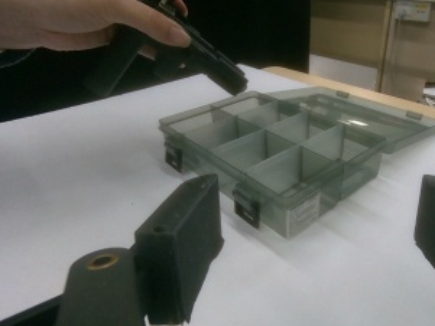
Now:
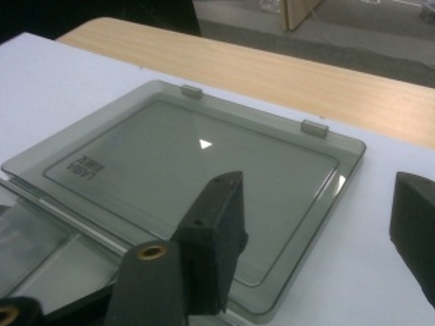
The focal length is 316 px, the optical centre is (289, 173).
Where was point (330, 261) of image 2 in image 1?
[417, 159]
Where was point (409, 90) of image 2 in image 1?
out of view
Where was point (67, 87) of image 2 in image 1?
[267, 85]
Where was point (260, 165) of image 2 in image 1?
[381, 124]
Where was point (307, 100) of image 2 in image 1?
hidden
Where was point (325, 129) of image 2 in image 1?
[421, 114]
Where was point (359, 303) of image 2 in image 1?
[432, 172]
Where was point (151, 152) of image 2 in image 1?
[320, 111]
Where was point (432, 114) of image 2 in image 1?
out of view
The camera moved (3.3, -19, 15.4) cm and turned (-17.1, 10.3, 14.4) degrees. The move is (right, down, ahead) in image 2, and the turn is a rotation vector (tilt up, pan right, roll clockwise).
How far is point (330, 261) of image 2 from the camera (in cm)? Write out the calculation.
Match in image 1: (417, 159)
Lens distortion: small
Without the rotation = (417, 159) rotated by (17.1, -10.3, -14.4) degrees = (342, 39)
Disparity in y = 39 − 261 = -222 px
Pixels from centre = 39 − 173 = -134 px
Depth = (focal length × move down − pixels from centre × move ahead) / disparity = (316 × (-19) − (-134) × 15.4) / (-222) = (-6004 − (-2063.6)) / (-222) = -3940.4 / (-222) = 17.7 cm
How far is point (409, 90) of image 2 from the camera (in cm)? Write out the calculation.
Match in image 1: out of view, so can't triangulate
Estimated depth ≈ 29.7 cm
